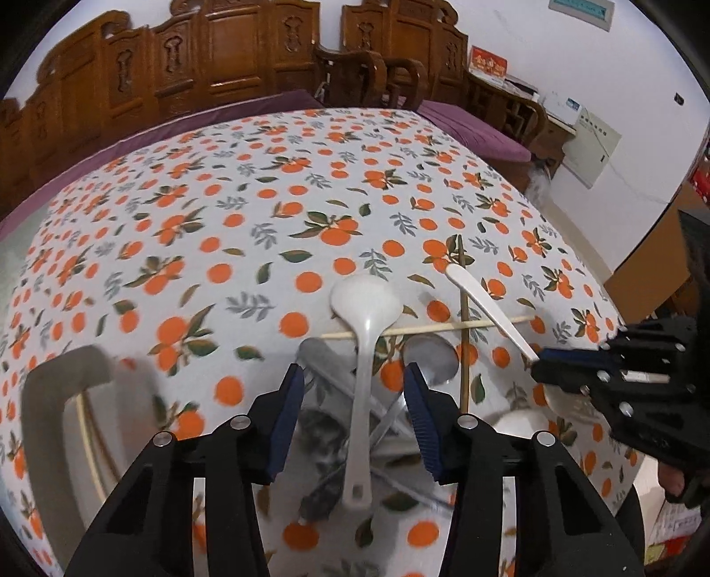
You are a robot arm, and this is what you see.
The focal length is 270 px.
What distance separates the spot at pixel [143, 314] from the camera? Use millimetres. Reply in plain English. The estimated depth of the spot at pixel [143, 314] from the camera is 179 millimetres.
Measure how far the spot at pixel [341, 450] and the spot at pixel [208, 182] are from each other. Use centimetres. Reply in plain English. distance from the spot at pixel [341, 450] to the spot at pixel [208, 182] is roughly 32.7 centimetres
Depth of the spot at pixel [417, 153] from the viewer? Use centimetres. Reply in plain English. The spot at pixel [417, 153] has a depth from the camera of 38.6 centimetres.
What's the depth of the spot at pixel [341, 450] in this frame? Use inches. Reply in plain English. From the lens, the spot at pixel [341, 450] is about 6.0 inches away.
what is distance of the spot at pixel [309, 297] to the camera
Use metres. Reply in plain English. Seen from the camera, the spot at pixel [309, 297] lies at a depth of 0.210 metres.
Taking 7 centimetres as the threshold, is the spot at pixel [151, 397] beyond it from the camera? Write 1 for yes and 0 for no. 1
